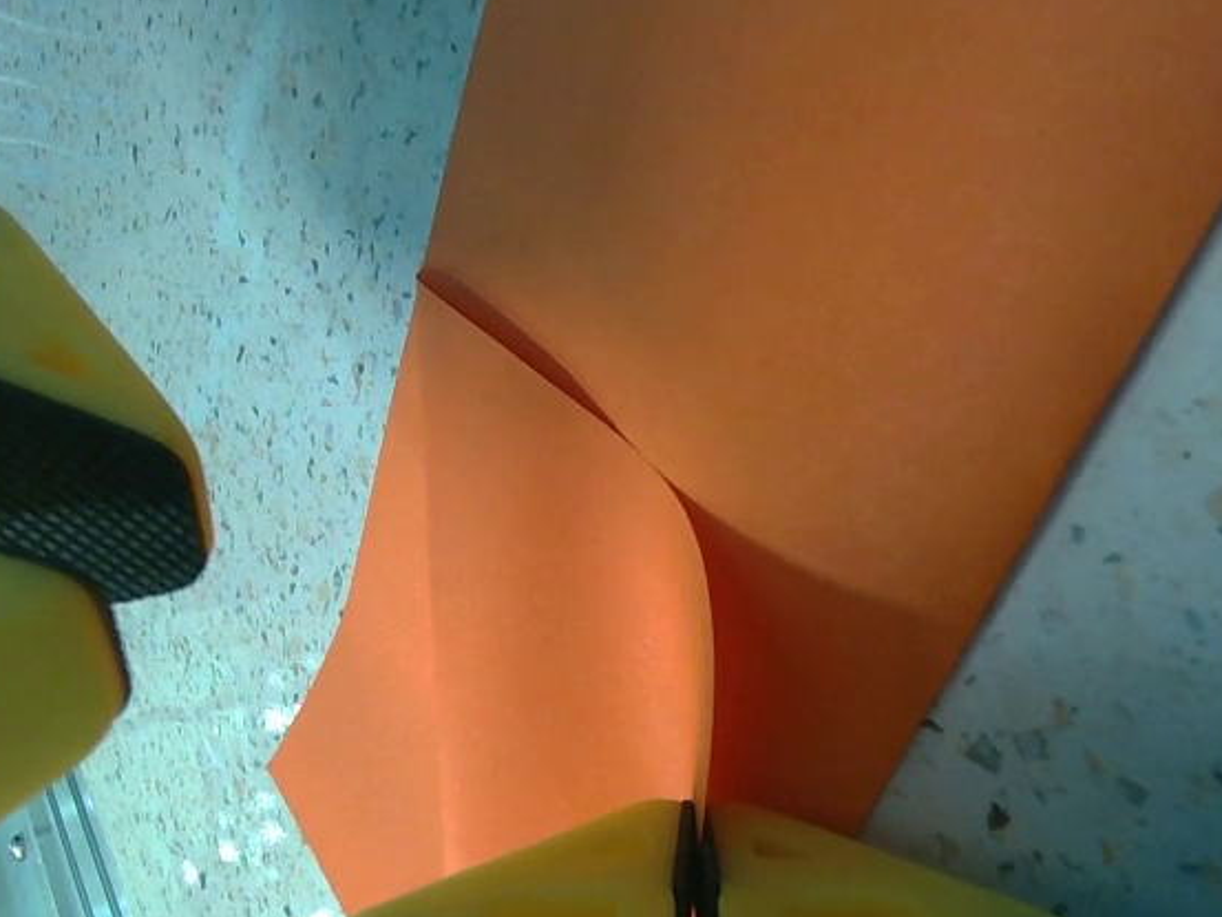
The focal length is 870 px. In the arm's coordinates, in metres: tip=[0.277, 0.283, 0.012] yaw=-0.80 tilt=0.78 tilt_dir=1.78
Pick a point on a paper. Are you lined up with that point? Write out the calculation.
Paper: at (898, 272)
Where the gripper would land if lowered vertically: (722, 827)
Gap right in the picture: about 0.022 m
Gap up in the picture: about 0.058 m
Picture right, in the arm's axes = (cos(yaw), sin(yaw)) = (cos(-0.80), sin(-0.80)) = (0.697, -0.717)
Picture up, in the arm's axes = (-sin(yaw), cos(yaw)) = (0.717, 0.697)
Move = gap right * picture right + gap up * picture up = 0.022 * (0.697, -0.717) + 0.058 * (0.717, 0.697) = (0.057, 0.025) m
Target = tip + move = (0.277, 0.283) + (0.057, 0.025) = (0.334, 0.308) m
Distance to move = sqrt(0.057^2 + 0.025^2) = 0.062 m
Lined up (within 0.02 m)? 0.062 >= 0.02, so no
